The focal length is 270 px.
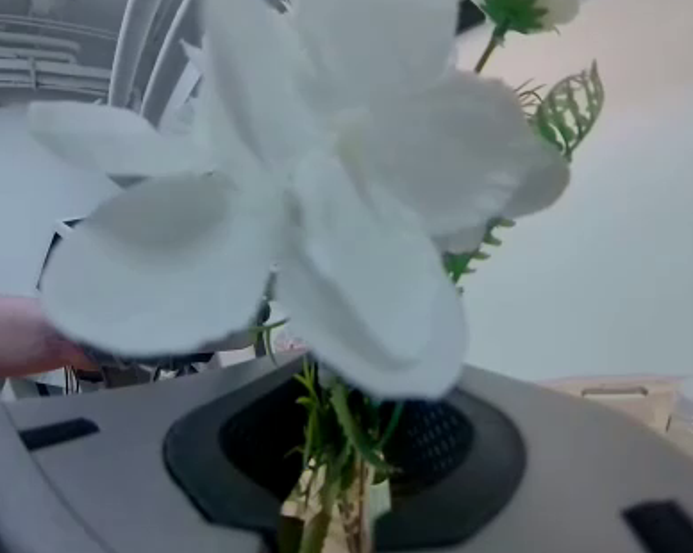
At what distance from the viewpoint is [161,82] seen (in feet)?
3.202

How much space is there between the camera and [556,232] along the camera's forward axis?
639mm

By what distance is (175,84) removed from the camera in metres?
1.006

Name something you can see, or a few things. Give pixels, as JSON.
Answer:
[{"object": "small clear bottle", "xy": [690, 402]}]

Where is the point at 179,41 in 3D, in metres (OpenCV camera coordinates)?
(-0.716, -0.946, 0.745)

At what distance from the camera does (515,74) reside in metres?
0.585

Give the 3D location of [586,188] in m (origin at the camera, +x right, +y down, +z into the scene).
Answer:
(0.655, -0.208, 0.559)

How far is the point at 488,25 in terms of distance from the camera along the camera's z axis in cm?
57.5

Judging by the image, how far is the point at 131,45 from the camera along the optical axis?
67.2 centimetres

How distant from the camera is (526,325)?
705 millimetres

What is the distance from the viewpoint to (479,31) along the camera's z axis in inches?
23.61
